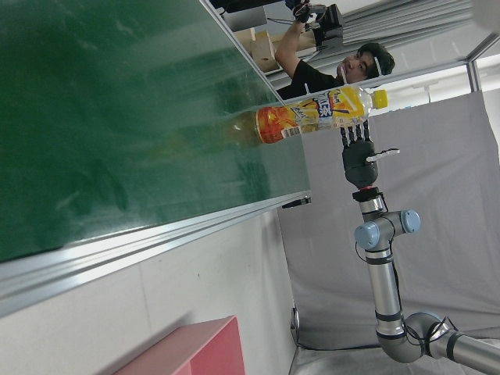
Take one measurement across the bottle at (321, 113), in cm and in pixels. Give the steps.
Real size: about 6.0 cm
Edges: (318, 95), (325, 128)
Size in the image = sqrt((325 - 318)^2 + (128 - 95)^2) = 34 px
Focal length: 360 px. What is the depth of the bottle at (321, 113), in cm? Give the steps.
Distance from the camera = focal length * real size / size in the image = 360 * 6.0 / 34 = 63.5 cm
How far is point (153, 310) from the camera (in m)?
0.57
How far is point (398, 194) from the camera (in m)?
1.52
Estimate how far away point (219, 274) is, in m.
0.86
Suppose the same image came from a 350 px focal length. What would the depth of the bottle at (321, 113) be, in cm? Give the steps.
Distance from the camera = focal length * real size / size in the image = 350 * 6.0 / 34 = 61.8 cm
